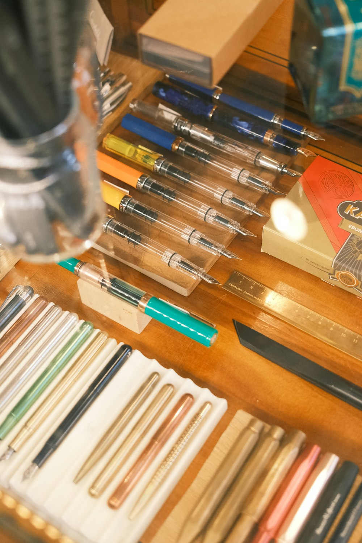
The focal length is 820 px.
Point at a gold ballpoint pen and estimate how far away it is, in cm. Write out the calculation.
Location: (170, 460)
Edge pixels: (130, 519), (209, 402)
Span in the image = √((209 - 130)² + (519 - 402)²) = 141 px
Real span ≈ 9.9 cm
Distance from the camera = focal length × real span / span in the image = 820 × 9.9 / 141 = 57.6 cm
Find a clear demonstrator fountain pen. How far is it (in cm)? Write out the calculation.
Location: (214, 141)
Edge pixels: (133, 100), (295, 175)
Span in the image = √((295 - 133)² + (175 - 100)²) = 179 px
Real span ≈ 15.6 cm
Distance from the camera = focal length × real span / span in the image = 820 × 15.6 / 179 = 71.5 cm
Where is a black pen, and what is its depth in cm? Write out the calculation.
Location: (79, 408)
Edge pixels: (22, 480), (129, 345)
Span in the image = √((129 - 22)² + (480 - 345)²) = 172 px
Real span ≈ 12.5 cm
Distance from the camera = focal length × real span / span in the image = 820 × 12.5 / 172 = 59.6 cm
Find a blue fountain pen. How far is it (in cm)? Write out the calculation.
Location: (227, 119)
Edge pixels: (154, 86), (315, 155)
Span in the image = √((315 - 154)² + (155 - 86)²) = 175 px
Real span ≈ 15.3 cm
Distance from the camera = focal length × real span / span in the image = 820 × 15.3 / 175 = 71.7 cm
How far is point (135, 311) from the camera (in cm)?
62.5
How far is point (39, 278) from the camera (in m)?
0.67
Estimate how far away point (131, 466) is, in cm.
56.8
